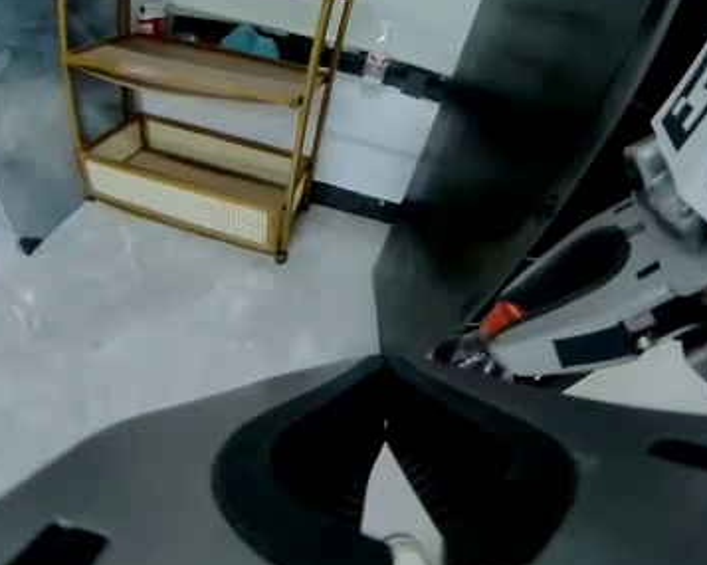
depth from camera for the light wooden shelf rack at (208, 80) around 0.508m
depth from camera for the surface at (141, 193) around 0.744m
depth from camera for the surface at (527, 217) around 0.291m
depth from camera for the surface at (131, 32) around 0.627m
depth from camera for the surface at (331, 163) around 0.923m
